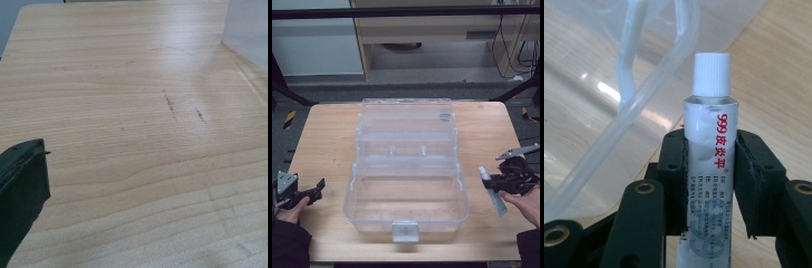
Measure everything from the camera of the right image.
> At what distance from the camera does the tube at pixel (709, 151) appear? Use centimetres. Tell me briefly.
It's roughly 8.9cm from the lens.
> How much extra depth does the spot at pixel (560, 211) have over the spot at pixel (807, 236)? Use centimetres. Tell me briefly.
Looks like 17.6cm.
> The spot at pixel (555, 192): more than 50cm from the lens or not?
No
